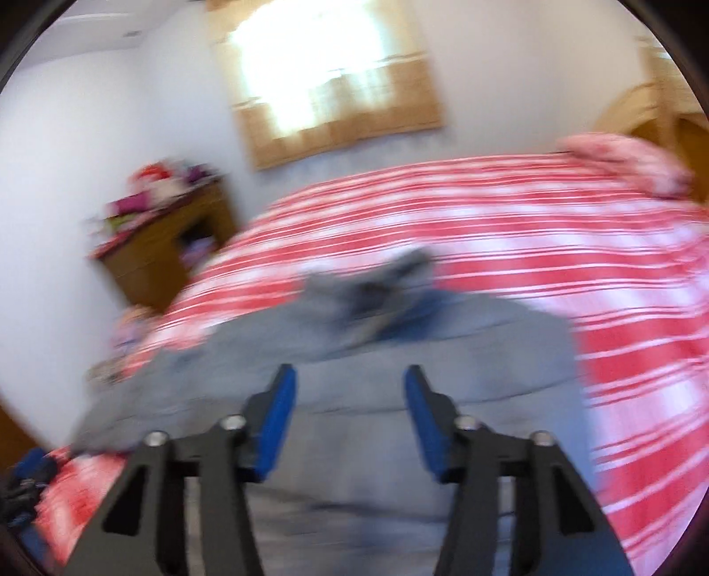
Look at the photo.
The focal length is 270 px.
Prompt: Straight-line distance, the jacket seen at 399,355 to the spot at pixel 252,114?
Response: Approximately 209.0 centimetres

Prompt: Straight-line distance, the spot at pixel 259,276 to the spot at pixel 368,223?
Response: Approximately 26.5 centimetres

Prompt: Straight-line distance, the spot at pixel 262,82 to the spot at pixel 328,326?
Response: Approximately 203.9 centimetres

